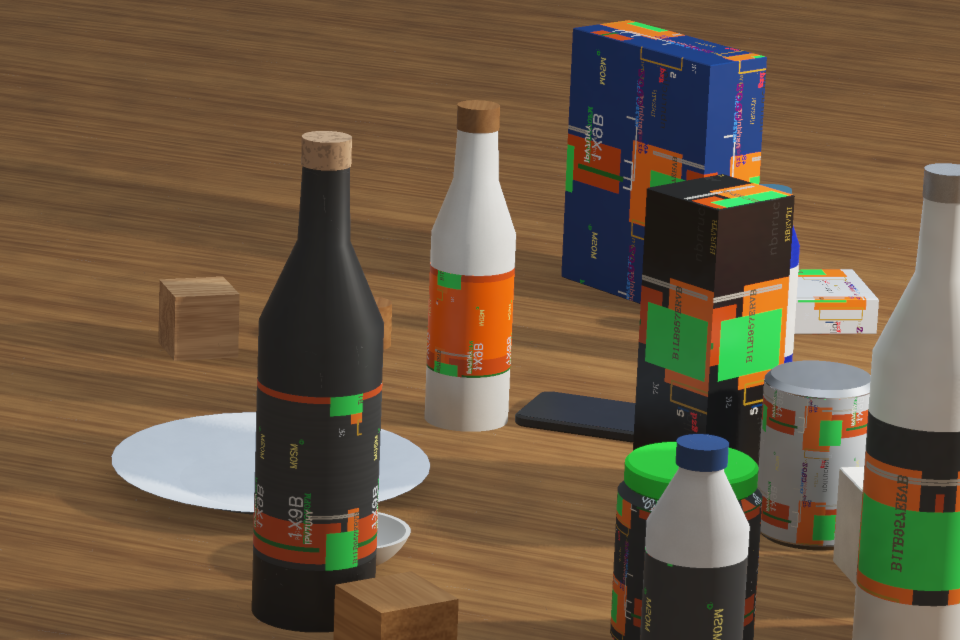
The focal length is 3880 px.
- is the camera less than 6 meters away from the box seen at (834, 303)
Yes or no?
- Yes
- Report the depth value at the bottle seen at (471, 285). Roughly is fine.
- Roughly 2.7 meters
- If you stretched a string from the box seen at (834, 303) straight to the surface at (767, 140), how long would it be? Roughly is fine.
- Roughly 0.6 meters
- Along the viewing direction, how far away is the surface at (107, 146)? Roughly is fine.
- Roughly 3.5 meters
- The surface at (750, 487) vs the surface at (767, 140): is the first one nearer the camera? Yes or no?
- Yes
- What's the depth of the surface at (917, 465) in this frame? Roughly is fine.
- Roughly 2.3 meters
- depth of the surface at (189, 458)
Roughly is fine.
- Roughly 2.7 meters
